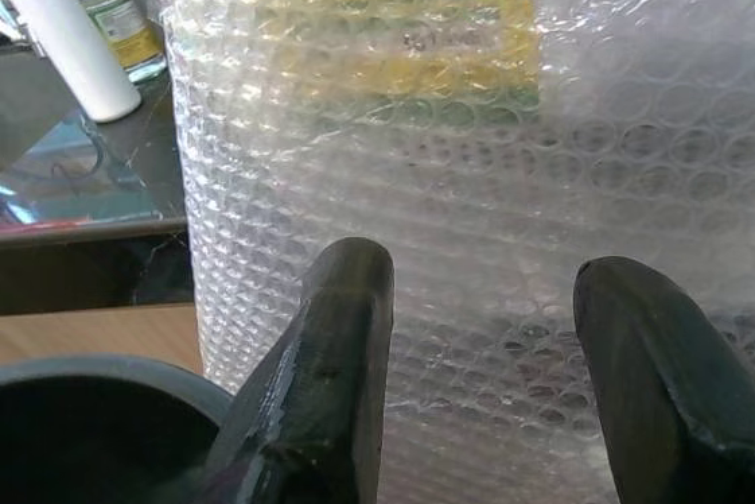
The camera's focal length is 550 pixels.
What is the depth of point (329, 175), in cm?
14.9
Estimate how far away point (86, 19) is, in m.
0.553
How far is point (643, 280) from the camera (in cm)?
8.3
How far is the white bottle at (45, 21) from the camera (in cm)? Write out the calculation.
Physical size ≈ 5.8 cm
Opposite edges: (28, 33), (77, 0)
Size in the image = √((77 − 28)² + (33 − 0)²) = 59 px
Depth = focal length × physical size ÷ size in the image = 550 × 5.8 ÷ 59 = 54.1 cm
